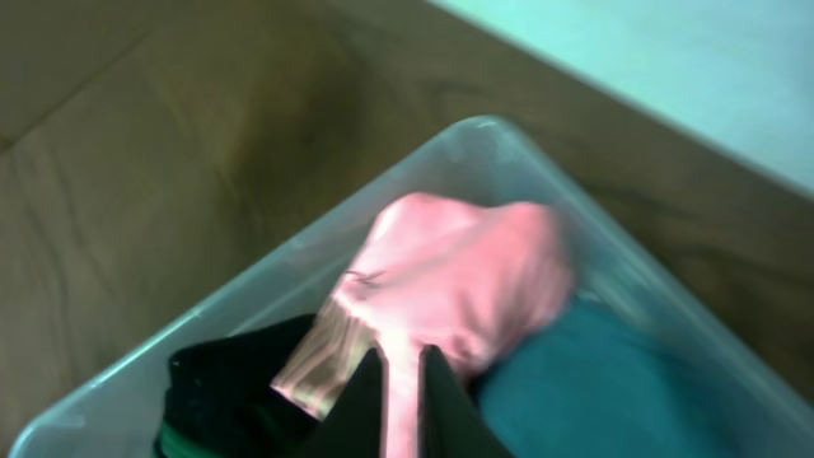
In the wrist-mounted camera's frame, is an up or a down shift needed to point at the blue cloth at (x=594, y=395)?
down
In the wrist-mounted camera's frame, is an up or a down shift needed to point at the black garment at (x=227, y=412)?
down
How big is the gap between the gripper tips and the container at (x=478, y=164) in millimetres? Just the number.
212
How far is the blue cloth in front of your fingers, counting only the gripper's forward direction in millimetres? Just the number.
82
What is the distance between the camera and the black garment at (x=227, y=412) in millimetres? Just the number.
243
